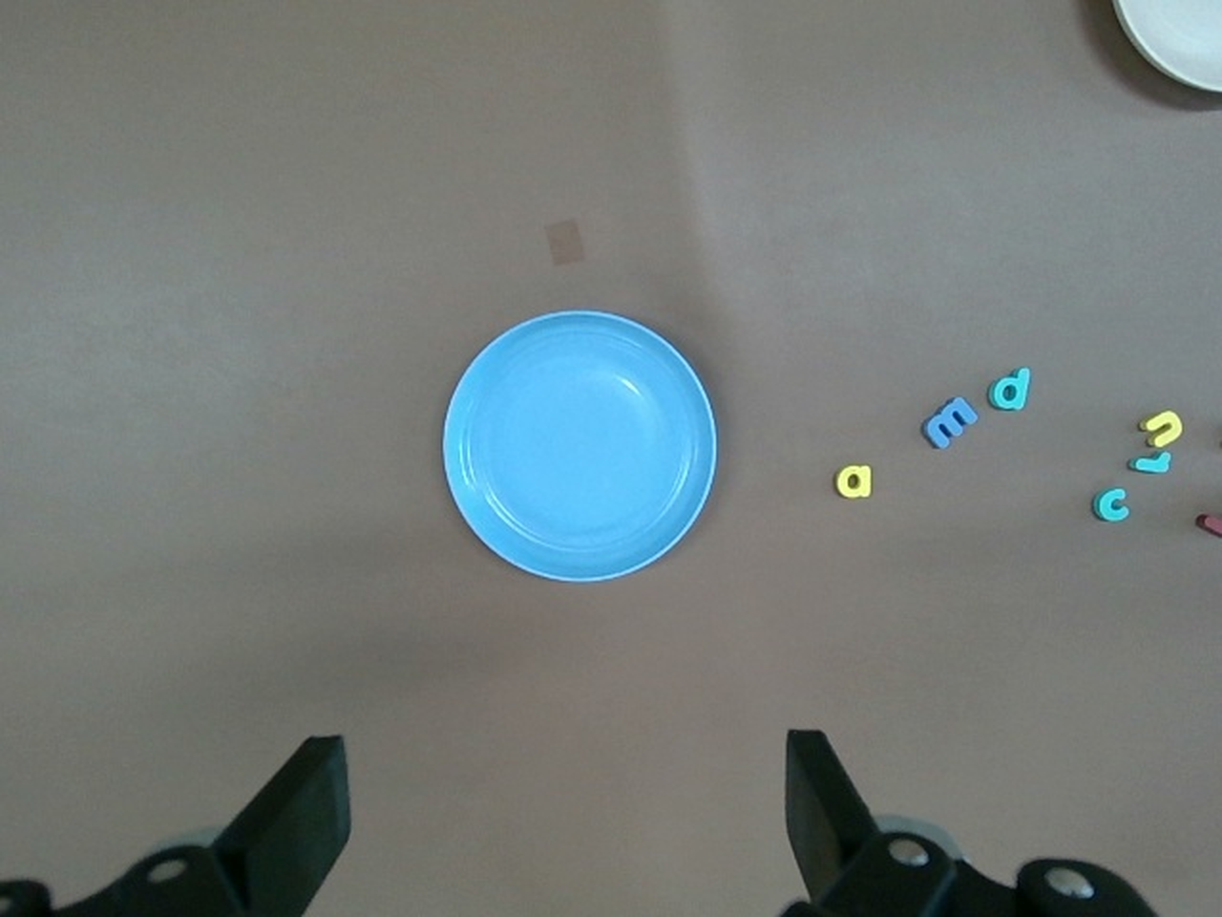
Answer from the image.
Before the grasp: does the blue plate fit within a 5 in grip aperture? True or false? false
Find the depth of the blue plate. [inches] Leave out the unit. 21.9
